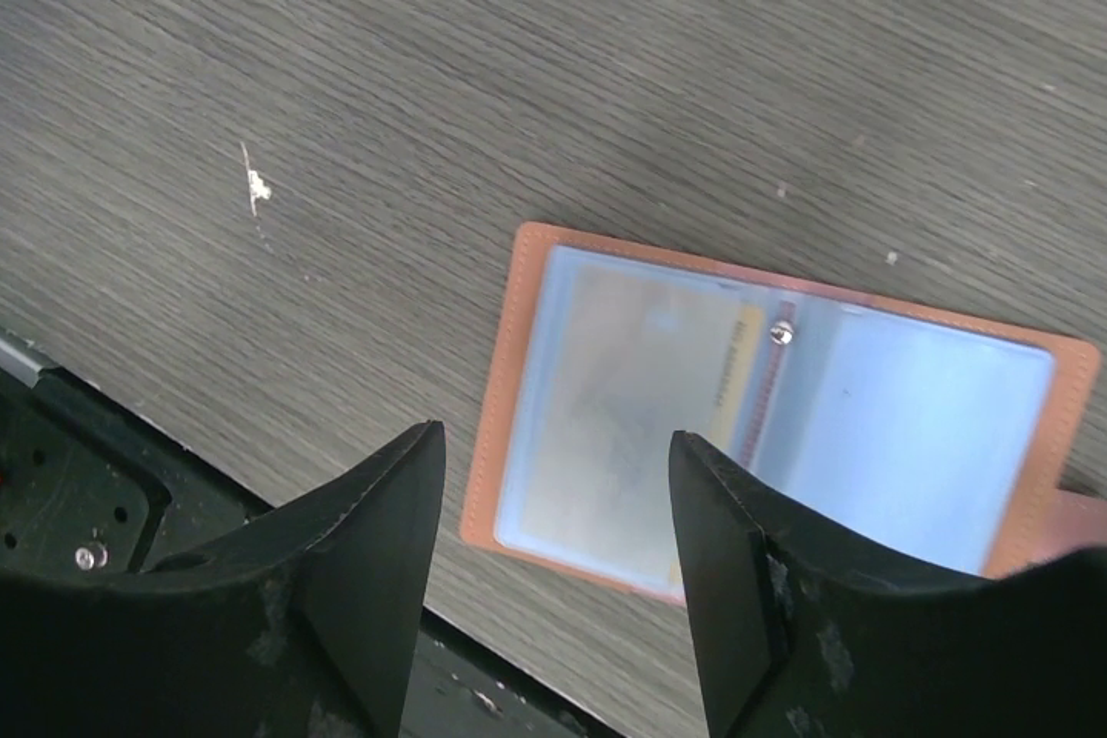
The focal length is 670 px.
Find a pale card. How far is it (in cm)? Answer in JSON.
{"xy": [608, 408], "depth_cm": 19.6}
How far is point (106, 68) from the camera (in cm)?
22.6
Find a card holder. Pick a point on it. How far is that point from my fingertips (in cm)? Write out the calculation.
Where the fingertips would meet: at (549, 447), depth ≈ 14.9 cm
Card holder: at (892, 446), depth ≈ 18.0 cm
Ahead = object depth - fingertip depth = 18.0 - 14.9 = 3.1 cm
Right of the fingertips ≈ 9.2 cm
Down from the fingertips ≈ 0.4 cm
Distance = sqrt(ahead^2 + right^2 + down^2) = sqrt(3.1^2 + 9.2^2 + 0.4^2) = 9.7 cm
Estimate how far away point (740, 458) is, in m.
0.19
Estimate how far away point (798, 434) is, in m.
0.18
